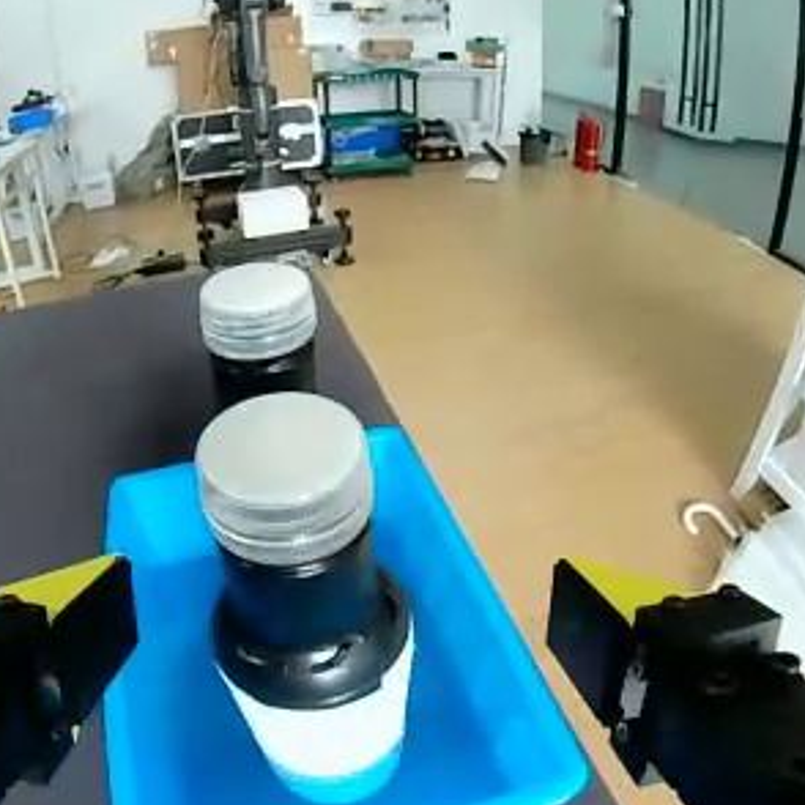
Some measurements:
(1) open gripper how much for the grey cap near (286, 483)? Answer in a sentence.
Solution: That'd be about 3.7 centimetres.
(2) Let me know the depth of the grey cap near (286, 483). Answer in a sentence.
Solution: The grey cap near (286, 483) sits about 11.9 centimetres away.
